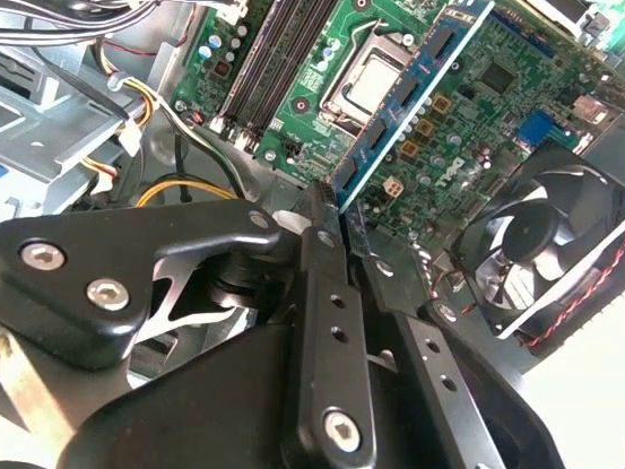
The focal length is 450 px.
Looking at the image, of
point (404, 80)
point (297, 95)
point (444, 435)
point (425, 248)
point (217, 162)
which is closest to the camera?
point (444, 435)

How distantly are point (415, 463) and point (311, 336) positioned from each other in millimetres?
27

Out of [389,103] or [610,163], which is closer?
[389,103]

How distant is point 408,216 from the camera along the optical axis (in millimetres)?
357

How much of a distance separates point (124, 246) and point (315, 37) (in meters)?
0.24

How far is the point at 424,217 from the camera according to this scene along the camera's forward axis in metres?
0.36

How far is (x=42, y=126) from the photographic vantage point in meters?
0.22

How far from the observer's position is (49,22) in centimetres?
21.4

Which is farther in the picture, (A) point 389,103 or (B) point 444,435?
(A) point 389,103

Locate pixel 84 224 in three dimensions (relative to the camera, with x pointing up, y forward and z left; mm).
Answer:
(2, 85, 44)

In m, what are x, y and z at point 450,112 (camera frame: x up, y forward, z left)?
(0.085, 0.317, -0.096)

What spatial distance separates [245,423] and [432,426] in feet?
0.10

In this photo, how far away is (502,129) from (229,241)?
0.913 ft

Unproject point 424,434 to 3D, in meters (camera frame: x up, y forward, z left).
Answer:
(-0.034, 0.077, -0.019)

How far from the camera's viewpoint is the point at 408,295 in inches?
4.81

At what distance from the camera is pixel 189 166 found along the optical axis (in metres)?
0.35

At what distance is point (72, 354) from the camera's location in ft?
0.23

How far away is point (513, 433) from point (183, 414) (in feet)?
0.24

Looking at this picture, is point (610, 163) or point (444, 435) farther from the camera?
point (610, 163)

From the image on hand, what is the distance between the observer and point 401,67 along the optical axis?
0.975 feet

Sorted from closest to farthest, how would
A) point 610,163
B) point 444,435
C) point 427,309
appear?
point 444,435, point 427,309, point 610,163

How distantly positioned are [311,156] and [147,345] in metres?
0.17

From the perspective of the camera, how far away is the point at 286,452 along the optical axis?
6.5 cm
